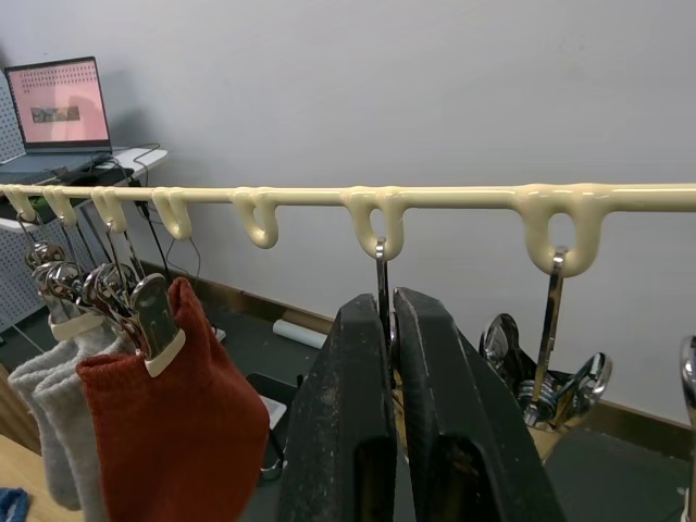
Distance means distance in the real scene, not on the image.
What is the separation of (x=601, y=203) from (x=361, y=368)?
0.222 ft

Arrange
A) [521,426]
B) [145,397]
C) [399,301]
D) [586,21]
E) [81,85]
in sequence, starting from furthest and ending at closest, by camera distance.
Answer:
[81,85] → [586,21] → [145,397] → [399,301] → [521,426]

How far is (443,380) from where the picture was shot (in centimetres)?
6.6

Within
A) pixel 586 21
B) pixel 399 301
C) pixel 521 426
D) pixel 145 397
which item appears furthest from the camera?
pixel 586 21

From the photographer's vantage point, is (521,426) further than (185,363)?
No

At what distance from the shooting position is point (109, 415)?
18.4 cm

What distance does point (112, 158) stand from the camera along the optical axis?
1045mm

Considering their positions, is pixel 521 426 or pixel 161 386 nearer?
pixel 521 426

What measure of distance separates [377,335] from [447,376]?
15 millimetres

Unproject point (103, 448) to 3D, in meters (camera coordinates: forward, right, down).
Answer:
(0.189, -0.110, 0.086)

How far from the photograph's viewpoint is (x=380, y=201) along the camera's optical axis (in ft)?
0.36

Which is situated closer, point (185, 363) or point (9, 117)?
point (185, 363)

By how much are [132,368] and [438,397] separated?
0.527 feet

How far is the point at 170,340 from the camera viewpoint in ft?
0.61

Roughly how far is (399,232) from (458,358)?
0.05 metres

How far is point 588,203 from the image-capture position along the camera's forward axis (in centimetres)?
9.5

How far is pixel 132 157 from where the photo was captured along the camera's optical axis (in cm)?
104.7

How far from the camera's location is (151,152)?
105.2 centimetres

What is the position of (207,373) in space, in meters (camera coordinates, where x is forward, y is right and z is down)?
(0.210, -0.070, 0.057)

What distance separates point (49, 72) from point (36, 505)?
1.17 metres

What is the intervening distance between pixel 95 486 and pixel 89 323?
83 millimetres

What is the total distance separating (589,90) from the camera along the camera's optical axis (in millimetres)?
655

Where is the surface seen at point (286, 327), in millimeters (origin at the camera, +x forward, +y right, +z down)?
(1268, -184, 207)
